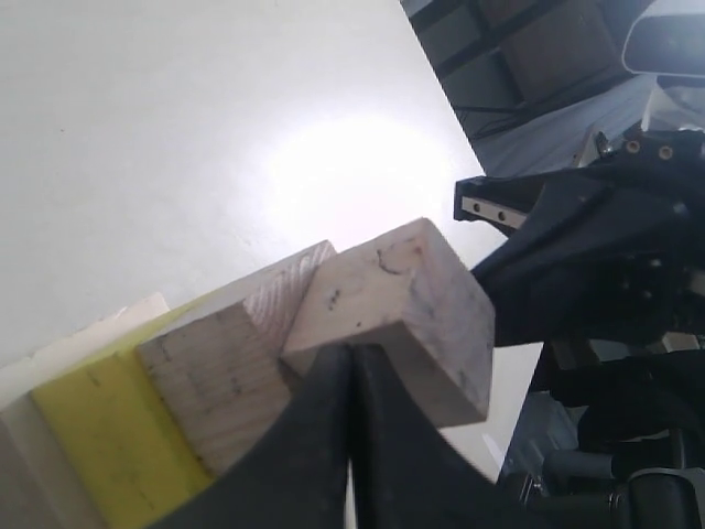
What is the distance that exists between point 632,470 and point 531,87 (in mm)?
2768

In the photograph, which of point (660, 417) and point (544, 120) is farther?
point (544, 120)

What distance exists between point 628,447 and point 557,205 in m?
1.431

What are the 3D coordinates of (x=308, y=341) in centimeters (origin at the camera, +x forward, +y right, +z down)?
(13.4, -1.0, 2.5)

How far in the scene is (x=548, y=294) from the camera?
0.176m

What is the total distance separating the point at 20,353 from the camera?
26.9 cm

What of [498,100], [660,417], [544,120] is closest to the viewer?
[660,417]

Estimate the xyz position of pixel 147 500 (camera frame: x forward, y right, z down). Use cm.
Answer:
(17.9, -6.6, 8.5)

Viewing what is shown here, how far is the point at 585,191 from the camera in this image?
19.2 centimetres

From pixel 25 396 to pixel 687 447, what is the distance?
1.407m

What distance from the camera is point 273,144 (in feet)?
1.572

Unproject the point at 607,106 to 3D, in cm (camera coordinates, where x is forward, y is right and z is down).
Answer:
(218.4, 102.7, -53.2)

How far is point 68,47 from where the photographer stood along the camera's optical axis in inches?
13.78

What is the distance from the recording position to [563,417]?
236.1 centimetres

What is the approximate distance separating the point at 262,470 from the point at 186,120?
375 millimetres

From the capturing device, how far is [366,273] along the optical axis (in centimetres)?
14.3

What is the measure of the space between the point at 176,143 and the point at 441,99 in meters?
0.543

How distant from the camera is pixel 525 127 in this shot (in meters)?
2.511

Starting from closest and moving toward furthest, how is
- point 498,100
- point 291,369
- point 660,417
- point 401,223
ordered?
point 291,369 → point 401,223 → point 660,417 → point 498,100

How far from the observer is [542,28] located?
3.421 metres

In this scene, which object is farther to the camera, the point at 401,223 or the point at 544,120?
the point at 544,120

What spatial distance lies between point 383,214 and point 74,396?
43.6 centimetres

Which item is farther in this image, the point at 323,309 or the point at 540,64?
the point at 540,64
